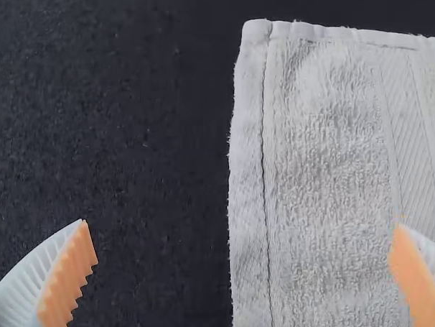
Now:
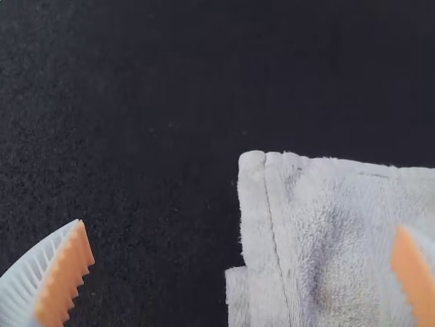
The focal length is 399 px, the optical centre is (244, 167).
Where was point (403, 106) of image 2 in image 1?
out of view
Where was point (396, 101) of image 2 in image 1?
out of view
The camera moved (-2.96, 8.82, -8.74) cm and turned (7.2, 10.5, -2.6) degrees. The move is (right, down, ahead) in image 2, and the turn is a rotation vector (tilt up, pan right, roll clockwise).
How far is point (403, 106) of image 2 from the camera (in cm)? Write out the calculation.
Same point in image 1: out of view, so can't triangulate
Depth by eye ≈ 24.6 cm
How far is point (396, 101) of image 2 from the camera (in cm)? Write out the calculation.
Same point in image 1: out of view, so can't triangulate
Depth by eye ≈ 24.7 cm
